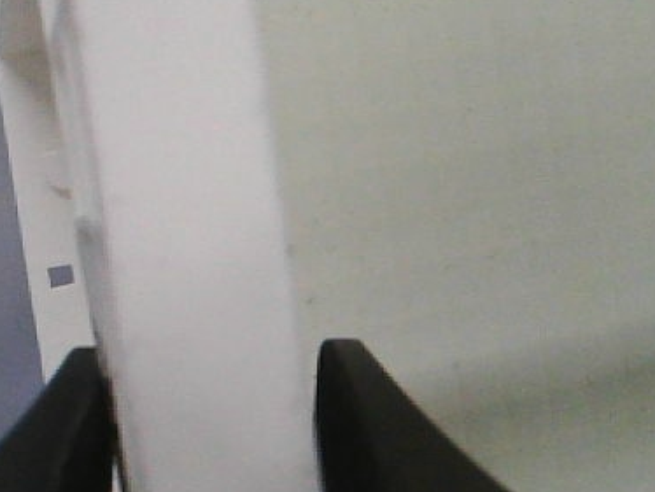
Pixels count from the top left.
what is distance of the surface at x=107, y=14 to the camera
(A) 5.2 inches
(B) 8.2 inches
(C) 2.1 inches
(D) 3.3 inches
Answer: (D)
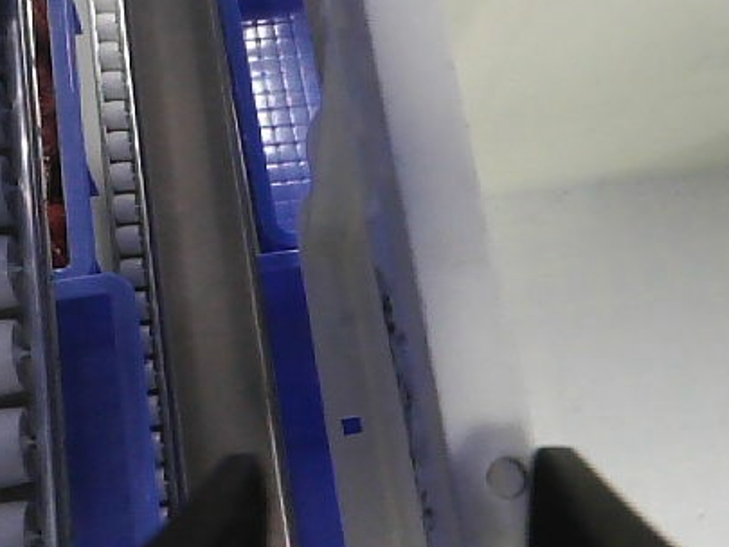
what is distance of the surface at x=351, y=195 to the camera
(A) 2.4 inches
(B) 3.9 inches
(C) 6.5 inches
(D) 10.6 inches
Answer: (D)
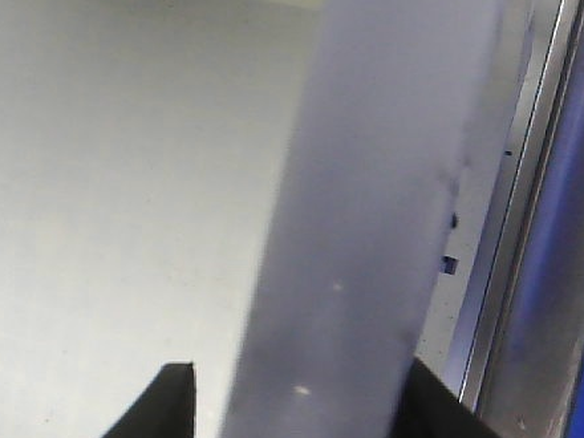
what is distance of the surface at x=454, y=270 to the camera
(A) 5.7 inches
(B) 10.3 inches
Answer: (B)
